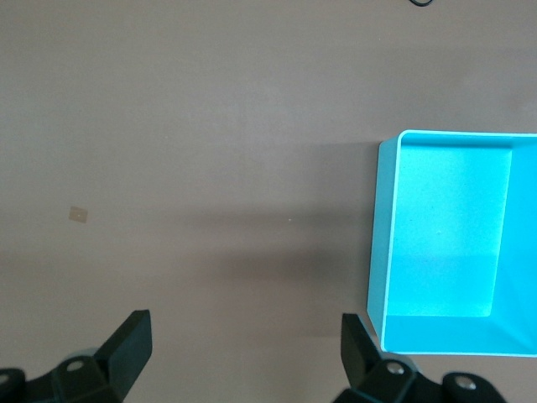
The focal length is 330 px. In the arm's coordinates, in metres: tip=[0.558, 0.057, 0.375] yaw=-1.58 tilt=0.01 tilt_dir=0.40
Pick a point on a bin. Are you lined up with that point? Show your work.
Bin: pixel (382, 243)
Spot straight below the gripper: (262, 214)
Gap right in the picture ≈ 0.179 m
Gap up in the picture ≈ -0.038 m
Picture right, in the arm's axes = (cos(yaw), sin(yaw)) = (cos(-1.58), sin(-1.58)) = (-0.009, -1.000)
Picture up, in the arm's axes = (-sin(yaw), cos(yaw)) = (1.000, -0.009)
Move = gap right × picture right + gap up × picture up = 0.179 × (-0.009, -1.000) + (-0.038) × (1.000, -0.009) = (-0.040, -0.179) m
New position = tip + move = (0.558, 0.057) + (-0.040, -0.179) = (0.518, -0.122) m
Distance to move = √((-0.040)² + (-0.179)²) = 0.183 m
Lined up (within 0.02 m)? 0.183 ≥ 0.02, so no
